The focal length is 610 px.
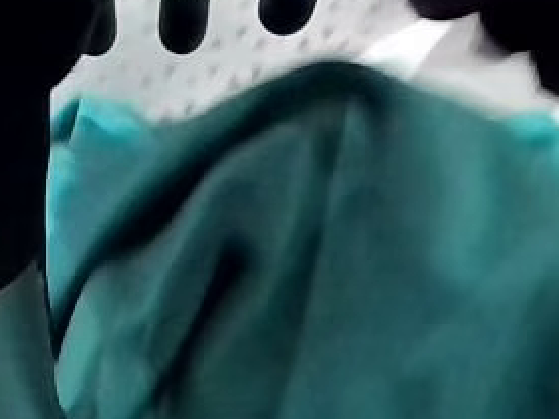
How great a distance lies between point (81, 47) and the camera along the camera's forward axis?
0.058m

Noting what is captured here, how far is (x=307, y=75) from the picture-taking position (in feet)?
0.489

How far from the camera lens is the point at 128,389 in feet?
0.413

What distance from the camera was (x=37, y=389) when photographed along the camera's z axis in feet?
0.224
